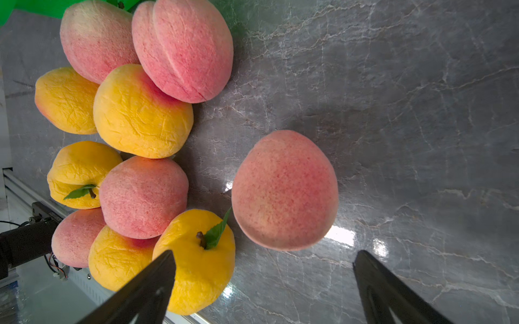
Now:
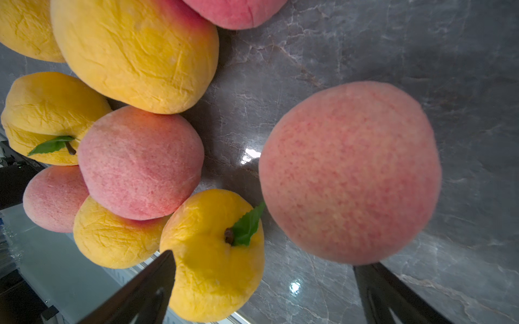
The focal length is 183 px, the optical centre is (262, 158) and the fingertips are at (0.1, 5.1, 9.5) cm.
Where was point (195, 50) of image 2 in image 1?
[173, 117]
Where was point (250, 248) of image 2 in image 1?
[219, 251]
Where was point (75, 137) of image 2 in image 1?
[96, 185]
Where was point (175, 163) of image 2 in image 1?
[164, 191]
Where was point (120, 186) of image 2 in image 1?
[125, 209]
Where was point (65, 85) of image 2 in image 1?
[93, 149]
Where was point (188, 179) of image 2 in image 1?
[174, 204]
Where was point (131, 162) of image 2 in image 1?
[133, 191]
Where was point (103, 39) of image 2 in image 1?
[120, 119]
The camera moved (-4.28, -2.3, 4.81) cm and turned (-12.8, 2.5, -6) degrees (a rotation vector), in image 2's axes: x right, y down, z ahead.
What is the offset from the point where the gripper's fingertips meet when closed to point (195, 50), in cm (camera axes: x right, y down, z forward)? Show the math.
In image 1: (173, 117)
Lens distortion: small
Without the rotation = (173, 117) rotated by (12.8, -2.5, 6) degrees = (162, 58)
Disparity in x = 162 - 195 = -33 px
Pixels from centre = 162 - 262 = -100 px
Depth = (focal length · move right - pixels from centre · move ahead) / disparity = (183 · (-4.28) - (-100) · 4.81) / (-33) = (-783.24 - (-481)) / (-33) = -302.24 / (-33) = 9.2 cm
Right of the camera ≈ -3.4 cm
Down from the camera ≈ -5.1 cm
Offset = (right, down, depth) - fingertips = (-3.4, -5.1, 9.2) - (0.1, 5.1, 9.5) = (-3.5, -10.2, -0.3) cm
Between the fingers? no
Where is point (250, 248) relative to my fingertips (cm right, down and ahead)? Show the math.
In image 1: (219, 251)
Lens distortion: small
Without the rotation = (219, 251) rotated by (12.8, -2.5, 6) degrees = (207, 200)
Disparity in y = 200 - 248 = -48 px
Pixels from centre = 200 - 158 = 42 px
Depth = (focal length · move down - pixels from centre · move ahead) / disparity = (183 · (-2.3) - 42 · 4.81) / (-48) = (-420.9 - 202.02) / (-48) = -622.92 / (-48) = 13.0 cm
Right of the camera ≈ -0.9 cm
Down from the camera ≈ 6.0 cm
Offset = (right, down, depth) - fingertips = (-0.9, 6.0, 13.0) - (0.1, 5.1, 9.5) = (-1.0, 0.9, 3.5) cm
Between the fingers? no
